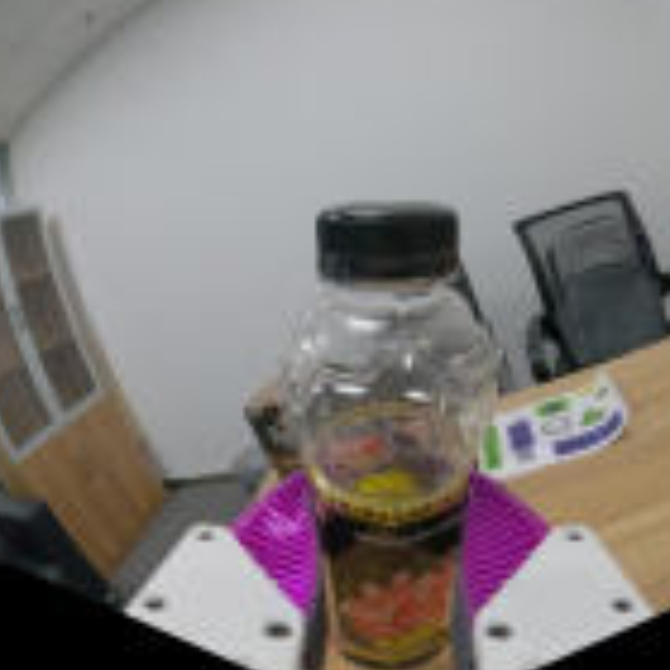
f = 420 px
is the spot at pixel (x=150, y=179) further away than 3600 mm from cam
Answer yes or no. No.
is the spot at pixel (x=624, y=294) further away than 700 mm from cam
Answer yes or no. Yes.
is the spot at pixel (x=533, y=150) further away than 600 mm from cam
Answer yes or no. Yes.
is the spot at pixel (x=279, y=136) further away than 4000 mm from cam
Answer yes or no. No.
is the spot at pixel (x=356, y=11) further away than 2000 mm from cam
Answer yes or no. No.
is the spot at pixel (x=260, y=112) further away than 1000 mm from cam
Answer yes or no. Yes.
